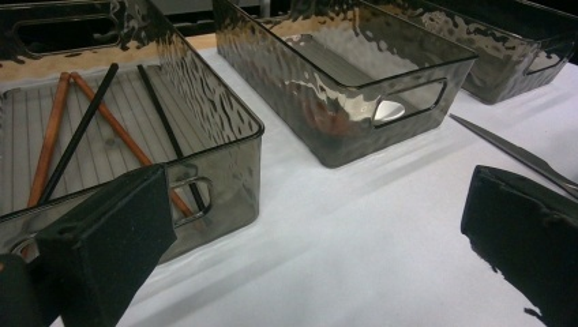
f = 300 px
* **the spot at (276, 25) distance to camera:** 42.2 cm
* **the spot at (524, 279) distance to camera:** 6.7 cm
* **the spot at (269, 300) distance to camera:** 16.8 cm
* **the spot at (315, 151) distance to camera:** 25.5 cm
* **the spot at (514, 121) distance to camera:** 32.6 cm
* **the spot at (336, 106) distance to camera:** 21.0 cm
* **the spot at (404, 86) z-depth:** 22.4 cm
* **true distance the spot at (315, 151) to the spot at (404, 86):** 8.7 cm
